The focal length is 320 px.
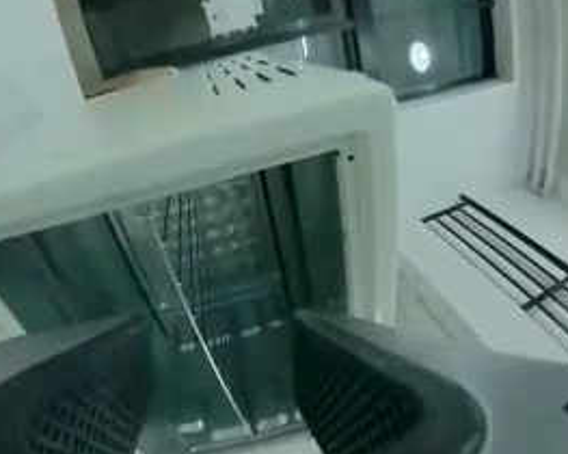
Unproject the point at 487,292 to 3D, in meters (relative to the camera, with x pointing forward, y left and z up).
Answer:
(2.677, -1.724, -0.601)

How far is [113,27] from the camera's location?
2.191 m

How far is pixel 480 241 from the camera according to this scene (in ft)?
10.833

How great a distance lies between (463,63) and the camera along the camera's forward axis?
329.1cm

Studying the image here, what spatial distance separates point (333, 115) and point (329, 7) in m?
3.202

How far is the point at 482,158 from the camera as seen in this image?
11.891 feet

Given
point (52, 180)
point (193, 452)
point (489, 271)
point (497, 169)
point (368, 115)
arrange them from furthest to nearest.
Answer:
point (497, 169) → point (489, 271) → point (193, 452) → point (368, 115) → point (52, 180)

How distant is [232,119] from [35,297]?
0.184 metres

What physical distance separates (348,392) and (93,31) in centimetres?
313.6

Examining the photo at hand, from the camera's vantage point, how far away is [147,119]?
144 mm

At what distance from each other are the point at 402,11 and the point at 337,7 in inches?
28.89

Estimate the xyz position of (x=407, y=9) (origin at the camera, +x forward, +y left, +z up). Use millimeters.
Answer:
(2818, -1341, 2121)

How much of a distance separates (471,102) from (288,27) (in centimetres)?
215.3

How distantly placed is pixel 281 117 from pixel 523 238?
3.972m

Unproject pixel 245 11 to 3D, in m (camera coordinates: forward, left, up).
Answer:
(2.448, 0.289, 1.877)

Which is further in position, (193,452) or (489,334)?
(489,334)

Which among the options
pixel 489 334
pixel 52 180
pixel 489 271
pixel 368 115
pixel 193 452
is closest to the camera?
pixel 52 180

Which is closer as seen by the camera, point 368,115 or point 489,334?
point 368,115

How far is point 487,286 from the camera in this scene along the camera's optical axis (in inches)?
107.57

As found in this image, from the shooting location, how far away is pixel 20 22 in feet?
0.793

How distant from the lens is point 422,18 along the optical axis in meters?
2.907

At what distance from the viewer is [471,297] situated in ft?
8.799

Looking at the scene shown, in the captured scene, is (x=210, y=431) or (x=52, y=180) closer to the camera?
(x=52, y=180)
